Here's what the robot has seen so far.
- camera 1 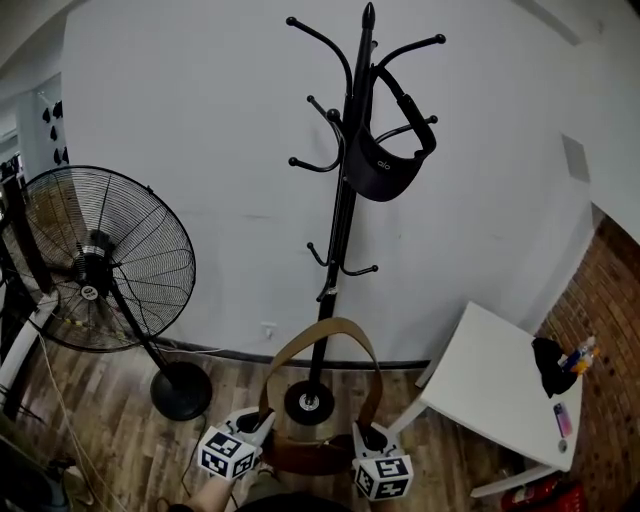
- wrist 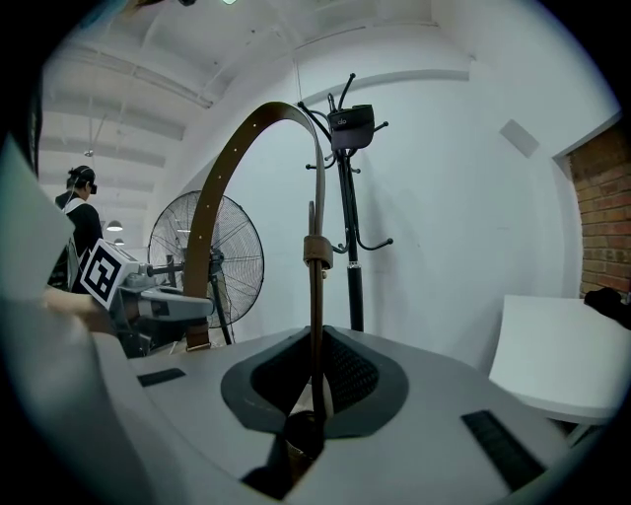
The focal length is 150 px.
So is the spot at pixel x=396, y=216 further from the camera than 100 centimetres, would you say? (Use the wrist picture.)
No
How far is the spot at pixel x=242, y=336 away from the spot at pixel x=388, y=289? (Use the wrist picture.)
Approximately 140 centimetres.
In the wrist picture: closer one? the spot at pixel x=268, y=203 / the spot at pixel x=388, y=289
The spot at pixel x=388, y=289, it seems.
